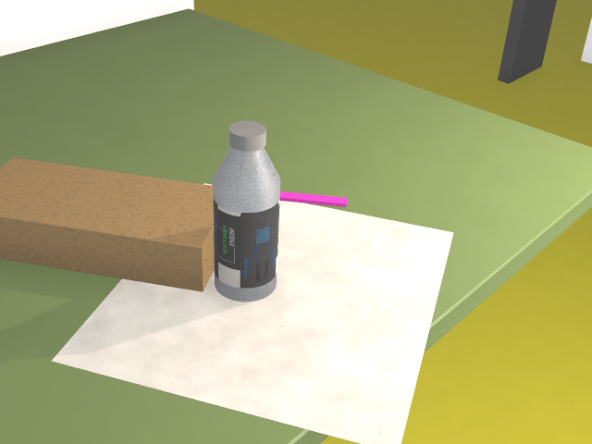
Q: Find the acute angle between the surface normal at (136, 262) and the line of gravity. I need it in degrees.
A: 90
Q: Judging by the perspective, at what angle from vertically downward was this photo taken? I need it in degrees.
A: 58
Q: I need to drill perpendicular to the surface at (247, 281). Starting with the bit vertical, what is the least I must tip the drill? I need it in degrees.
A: 90
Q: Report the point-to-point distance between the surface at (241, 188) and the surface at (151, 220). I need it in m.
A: 0.12
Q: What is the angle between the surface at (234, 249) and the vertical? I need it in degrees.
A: 0
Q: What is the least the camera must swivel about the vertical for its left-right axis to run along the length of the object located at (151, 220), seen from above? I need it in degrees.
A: 11
